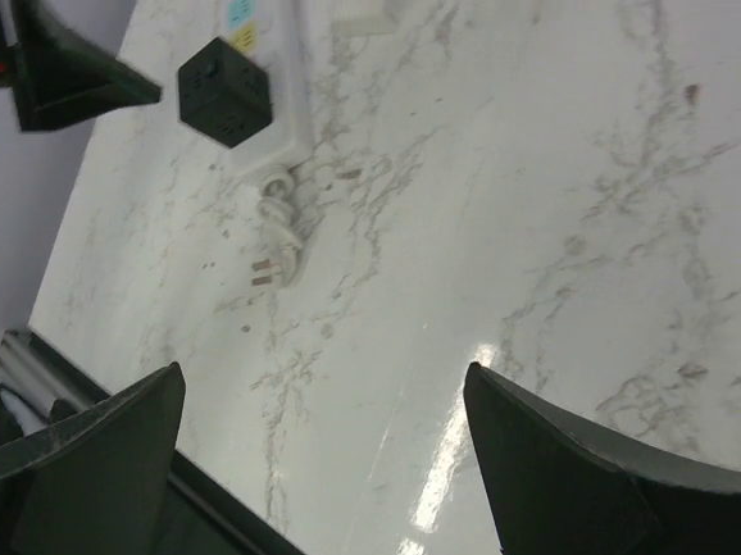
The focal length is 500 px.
Say left or right: where is the white power strip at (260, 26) relative to the gripper in the picture? left
Is the straight-line distance from the robot's fingertips to the black cube socket at most 80 centimeters? Yes.
Is 98 centimeters forward too short, in the sense that the gripper's fingertips would stop short of the white power strip? No.
